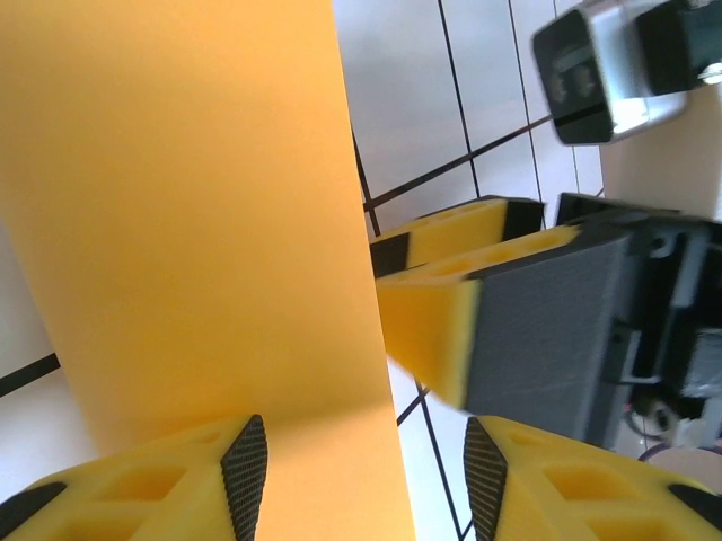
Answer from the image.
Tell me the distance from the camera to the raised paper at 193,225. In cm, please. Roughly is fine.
It's about 8 centimeters away.

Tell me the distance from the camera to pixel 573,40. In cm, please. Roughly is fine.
It's about 13 centimeters away.

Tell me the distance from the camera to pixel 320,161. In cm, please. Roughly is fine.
It's about 9 centimeters away.

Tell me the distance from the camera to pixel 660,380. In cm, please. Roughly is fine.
It's about 12 centimeters away.

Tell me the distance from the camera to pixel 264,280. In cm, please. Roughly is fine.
It's about 9 centimeters away.

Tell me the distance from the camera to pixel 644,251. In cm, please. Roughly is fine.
It's about 11 centimeters away.

